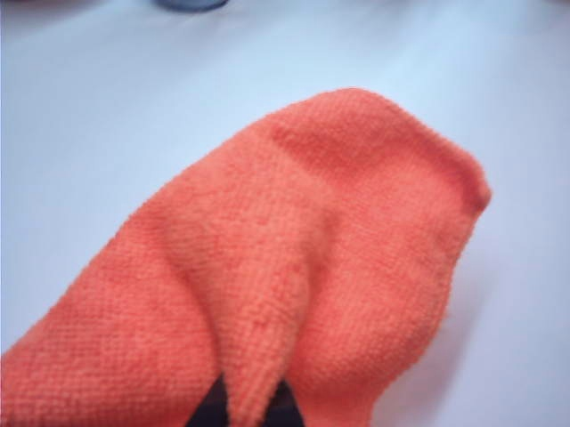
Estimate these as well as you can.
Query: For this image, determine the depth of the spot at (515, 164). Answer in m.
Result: The spot at (515, 164) sits about 0.228 m away.
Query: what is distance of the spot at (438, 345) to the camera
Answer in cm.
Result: 15.7 cm or so.
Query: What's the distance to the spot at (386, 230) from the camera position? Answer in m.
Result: It's roughly 0.123 m from the lens.
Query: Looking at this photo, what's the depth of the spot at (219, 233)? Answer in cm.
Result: The depth is 10.2 cm.
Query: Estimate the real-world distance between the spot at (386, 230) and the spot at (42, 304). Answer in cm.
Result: Just about 13.4 cm.
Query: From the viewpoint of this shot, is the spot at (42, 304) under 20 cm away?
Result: Yep
